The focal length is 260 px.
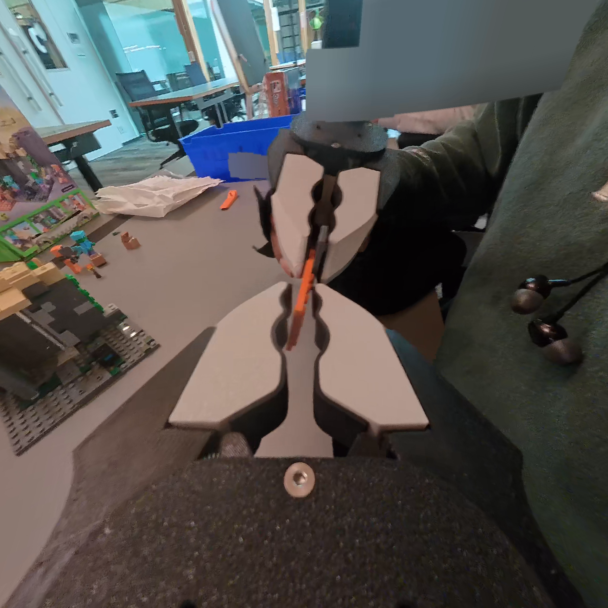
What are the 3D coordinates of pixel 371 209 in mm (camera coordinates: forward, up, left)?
(154, 57, -41)

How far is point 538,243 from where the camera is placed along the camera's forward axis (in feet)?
0.435

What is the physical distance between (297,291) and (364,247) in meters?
0.093

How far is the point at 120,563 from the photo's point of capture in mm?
39

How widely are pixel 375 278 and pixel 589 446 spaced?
0.680ft

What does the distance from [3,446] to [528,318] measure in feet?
1.281

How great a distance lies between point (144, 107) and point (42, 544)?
3.926 metres

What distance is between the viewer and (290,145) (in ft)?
0.590

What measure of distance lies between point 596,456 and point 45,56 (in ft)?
21.618

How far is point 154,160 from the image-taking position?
3.978m

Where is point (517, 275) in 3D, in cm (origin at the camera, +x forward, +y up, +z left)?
(14.4, 1.6, -12.0)

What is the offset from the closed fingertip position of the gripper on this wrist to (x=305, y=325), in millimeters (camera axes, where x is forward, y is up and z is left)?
(127, -32, -3)

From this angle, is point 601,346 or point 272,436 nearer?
point 601,346

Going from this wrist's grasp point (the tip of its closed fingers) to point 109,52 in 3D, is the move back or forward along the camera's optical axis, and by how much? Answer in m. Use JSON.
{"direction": "forward", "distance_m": 4.369}

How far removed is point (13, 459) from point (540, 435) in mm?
354

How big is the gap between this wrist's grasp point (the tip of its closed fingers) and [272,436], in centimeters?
12.3

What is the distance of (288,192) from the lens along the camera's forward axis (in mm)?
155

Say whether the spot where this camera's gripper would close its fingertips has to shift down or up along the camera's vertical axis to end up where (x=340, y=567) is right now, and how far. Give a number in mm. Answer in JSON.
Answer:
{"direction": "down", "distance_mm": 50}

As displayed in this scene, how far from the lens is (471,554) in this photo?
41 millimetres

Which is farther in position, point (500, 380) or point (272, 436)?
point (272, 436)

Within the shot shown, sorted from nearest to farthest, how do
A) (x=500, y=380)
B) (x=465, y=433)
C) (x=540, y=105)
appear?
1. (x=465, y=433)
2. (x=500, y=380)
3. (x=540, y=105)

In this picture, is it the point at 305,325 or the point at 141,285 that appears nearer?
the point at 305,325

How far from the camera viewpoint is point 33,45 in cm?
366.2

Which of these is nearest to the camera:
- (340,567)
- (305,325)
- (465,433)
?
(340,567)

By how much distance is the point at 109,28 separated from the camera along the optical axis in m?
4.342

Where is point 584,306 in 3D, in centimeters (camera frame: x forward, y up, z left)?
(10.1, -0.1, -11.0)

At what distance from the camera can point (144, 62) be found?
15.942ft
